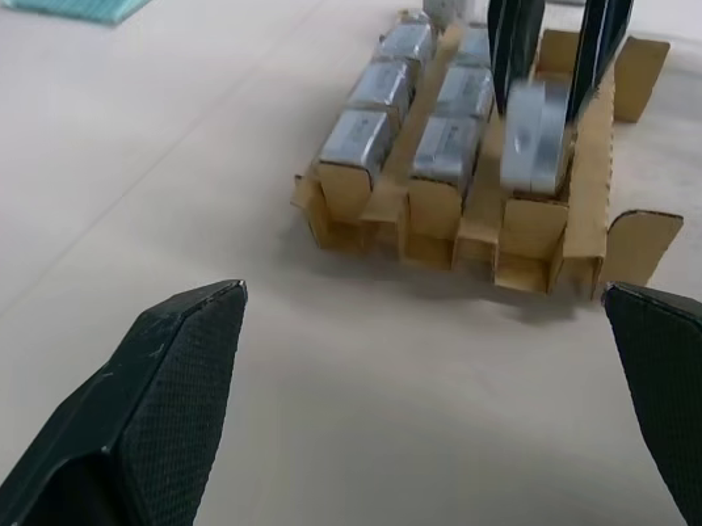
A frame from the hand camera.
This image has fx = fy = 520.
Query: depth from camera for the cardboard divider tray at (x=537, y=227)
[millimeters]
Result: approximately 219 mm
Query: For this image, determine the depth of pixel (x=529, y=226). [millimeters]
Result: approximately 220 mm
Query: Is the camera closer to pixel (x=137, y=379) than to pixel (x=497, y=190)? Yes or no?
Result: yes
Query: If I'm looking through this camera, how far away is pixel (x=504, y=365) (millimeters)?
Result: approximately 203 mm
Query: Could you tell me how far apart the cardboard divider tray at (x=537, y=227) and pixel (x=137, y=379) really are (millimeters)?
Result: approximately 191 mm
